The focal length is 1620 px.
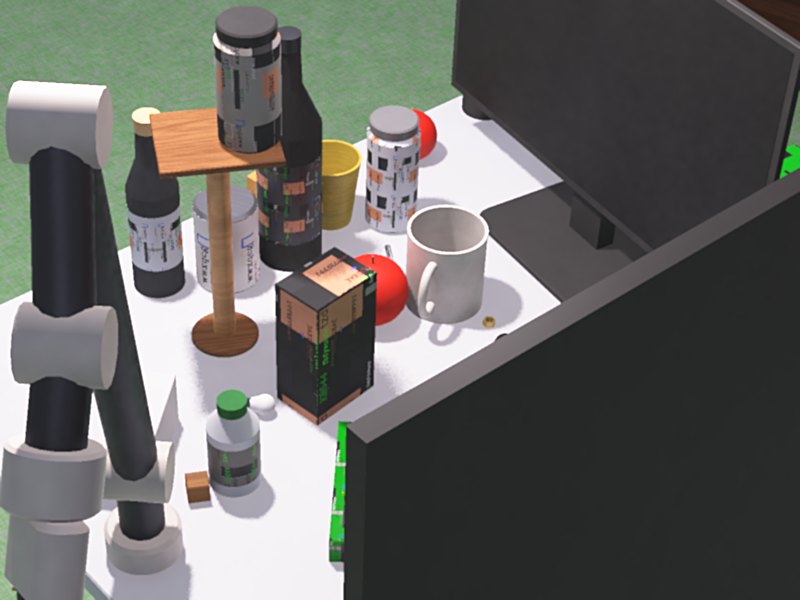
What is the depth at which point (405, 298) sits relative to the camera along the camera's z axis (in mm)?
1822

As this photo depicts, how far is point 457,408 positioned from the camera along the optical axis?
3.436 feet

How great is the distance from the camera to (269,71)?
5.163ft

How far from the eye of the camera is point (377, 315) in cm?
180.6

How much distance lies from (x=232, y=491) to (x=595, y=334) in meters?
0.617

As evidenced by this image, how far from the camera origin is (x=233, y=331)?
1.811m

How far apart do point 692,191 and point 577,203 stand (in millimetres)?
242

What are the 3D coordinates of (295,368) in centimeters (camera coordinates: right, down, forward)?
(-10.9, 7.2, 169.5)

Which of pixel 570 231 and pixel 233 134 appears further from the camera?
pixel 570 231

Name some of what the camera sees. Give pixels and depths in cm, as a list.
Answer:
- block (197,486): 161.4 cm
- cup (339,183): 192.9 cm

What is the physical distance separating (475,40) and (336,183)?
267 mm

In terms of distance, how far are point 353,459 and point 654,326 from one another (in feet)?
0.902

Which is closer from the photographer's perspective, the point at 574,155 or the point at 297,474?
the point at 297,474

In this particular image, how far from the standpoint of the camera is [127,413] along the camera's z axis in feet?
4.571

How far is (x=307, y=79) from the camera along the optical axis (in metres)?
3.619

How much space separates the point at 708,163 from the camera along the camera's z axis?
169.8 centimetres

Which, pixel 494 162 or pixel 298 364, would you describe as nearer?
pixel 298 364

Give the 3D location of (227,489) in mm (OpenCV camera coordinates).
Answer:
(-173, 190, 1629)
